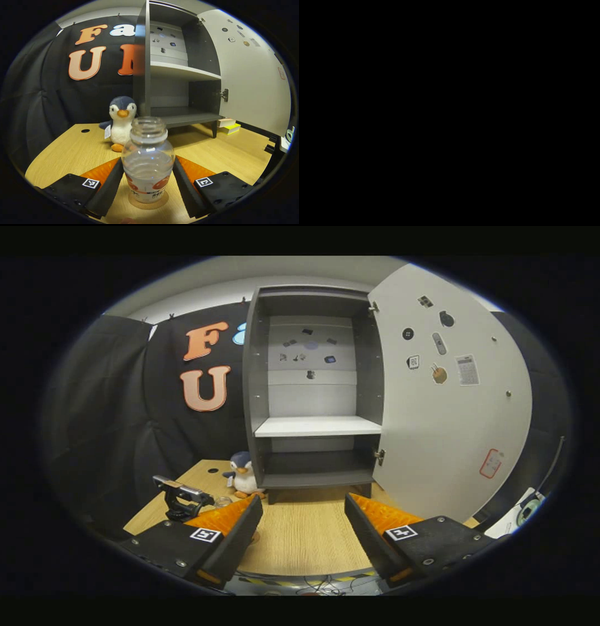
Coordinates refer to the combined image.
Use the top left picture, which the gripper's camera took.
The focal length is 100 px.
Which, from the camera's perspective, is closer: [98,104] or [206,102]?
[206,102]

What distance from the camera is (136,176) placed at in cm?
9.3

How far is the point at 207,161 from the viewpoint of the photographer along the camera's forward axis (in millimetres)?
261

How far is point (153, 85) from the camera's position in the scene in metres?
0.539

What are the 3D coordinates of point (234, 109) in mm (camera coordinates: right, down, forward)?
(343, -14, 299)

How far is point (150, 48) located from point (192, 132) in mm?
615

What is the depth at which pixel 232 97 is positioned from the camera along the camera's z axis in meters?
0.304

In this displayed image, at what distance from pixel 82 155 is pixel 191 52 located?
856mm

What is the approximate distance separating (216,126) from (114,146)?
459mm

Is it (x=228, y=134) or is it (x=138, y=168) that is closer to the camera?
(x=138, y=168)

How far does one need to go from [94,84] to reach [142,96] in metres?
0.492

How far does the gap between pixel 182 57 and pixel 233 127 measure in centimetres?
60.7

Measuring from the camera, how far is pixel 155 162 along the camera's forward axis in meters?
0.095

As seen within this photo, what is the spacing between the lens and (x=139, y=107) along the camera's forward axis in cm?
35.5

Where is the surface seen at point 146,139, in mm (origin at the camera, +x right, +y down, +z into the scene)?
(-3, 31, 98)

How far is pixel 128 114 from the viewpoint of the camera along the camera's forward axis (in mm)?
337

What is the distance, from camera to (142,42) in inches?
10.47

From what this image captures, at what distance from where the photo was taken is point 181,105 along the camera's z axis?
2.012ft

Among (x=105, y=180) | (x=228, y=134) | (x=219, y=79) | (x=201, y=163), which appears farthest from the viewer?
(x=228, y=134)

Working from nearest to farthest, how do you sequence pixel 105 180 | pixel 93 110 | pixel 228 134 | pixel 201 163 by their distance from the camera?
pixel 105 180, pixel 201 163, pixel 228 134, pixel 93 110

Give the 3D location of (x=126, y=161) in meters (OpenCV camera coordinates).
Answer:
(-0.027, 0.064, 0.101)

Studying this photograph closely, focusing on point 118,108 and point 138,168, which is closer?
point 138,168

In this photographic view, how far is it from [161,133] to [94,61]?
753mm
